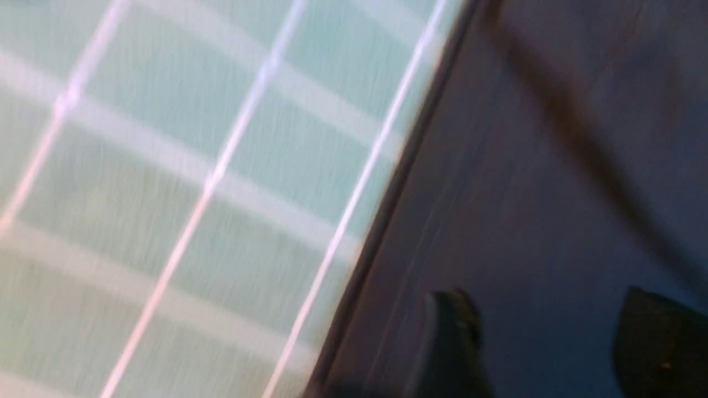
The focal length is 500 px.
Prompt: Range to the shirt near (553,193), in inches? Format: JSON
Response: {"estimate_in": 7.7}

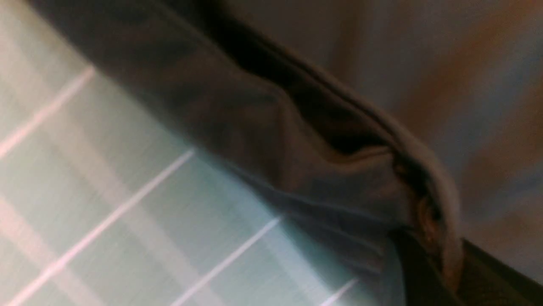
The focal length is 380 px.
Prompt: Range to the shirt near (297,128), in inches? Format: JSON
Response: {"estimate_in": 6.2}

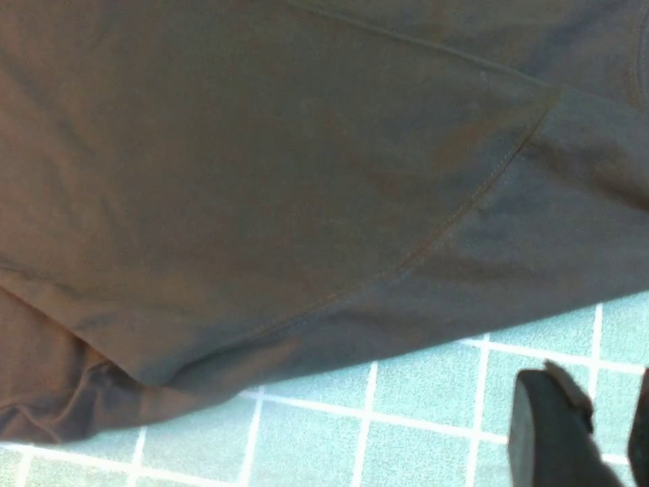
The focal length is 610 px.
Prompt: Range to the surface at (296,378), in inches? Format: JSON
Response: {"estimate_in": 10.9}

